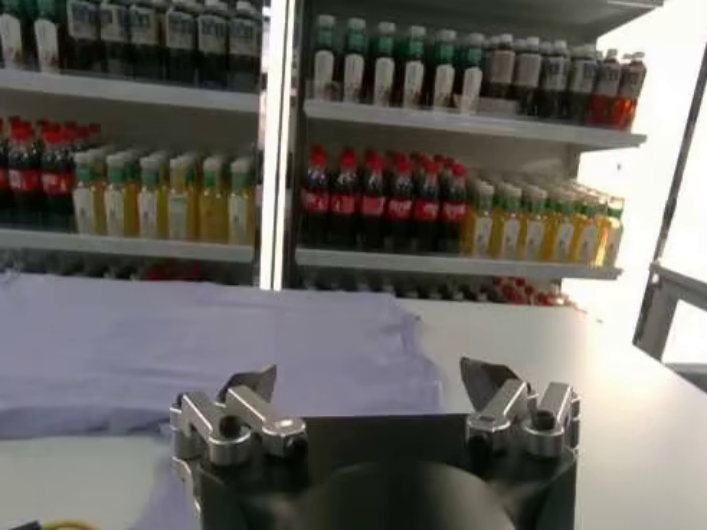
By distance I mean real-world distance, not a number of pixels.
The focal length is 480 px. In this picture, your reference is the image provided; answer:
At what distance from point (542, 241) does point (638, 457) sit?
37.40 inches

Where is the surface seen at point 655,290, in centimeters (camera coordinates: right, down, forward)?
(72.6, 6.1, 112.8)

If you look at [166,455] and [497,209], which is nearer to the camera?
[166,455]

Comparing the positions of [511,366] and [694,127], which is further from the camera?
[694,127]

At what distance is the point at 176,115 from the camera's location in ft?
4.684

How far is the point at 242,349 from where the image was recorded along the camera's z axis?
495 millimetres

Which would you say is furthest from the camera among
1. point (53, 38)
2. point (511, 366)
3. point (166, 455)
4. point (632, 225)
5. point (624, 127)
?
point (632, 225)

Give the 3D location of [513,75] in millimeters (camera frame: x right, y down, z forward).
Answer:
(399, -473, 1188)

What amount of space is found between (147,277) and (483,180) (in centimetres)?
93.3

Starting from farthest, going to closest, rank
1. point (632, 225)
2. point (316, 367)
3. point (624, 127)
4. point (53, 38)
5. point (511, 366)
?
point (632, 225) > point (624, 127) > point (53, 38) > point (511, 366) > point (316, 367)

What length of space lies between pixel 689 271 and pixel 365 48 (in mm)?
907

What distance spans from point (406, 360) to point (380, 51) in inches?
35.66

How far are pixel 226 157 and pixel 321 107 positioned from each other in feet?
0.990

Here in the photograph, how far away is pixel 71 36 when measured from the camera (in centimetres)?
108.8

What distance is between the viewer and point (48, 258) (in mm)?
1368

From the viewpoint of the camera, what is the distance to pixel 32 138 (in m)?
1.129

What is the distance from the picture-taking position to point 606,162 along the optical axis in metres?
1.457

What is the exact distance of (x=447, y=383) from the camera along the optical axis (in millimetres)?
465

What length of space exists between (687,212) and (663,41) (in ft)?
2.228

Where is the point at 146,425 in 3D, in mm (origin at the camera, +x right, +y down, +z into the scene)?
(-154, 119, 352)

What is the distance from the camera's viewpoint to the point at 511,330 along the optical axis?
611 millimetres

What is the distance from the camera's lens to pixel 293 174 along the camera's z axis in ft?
3.595

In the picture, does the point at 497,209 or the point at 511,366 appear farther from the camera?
the point at 497,209
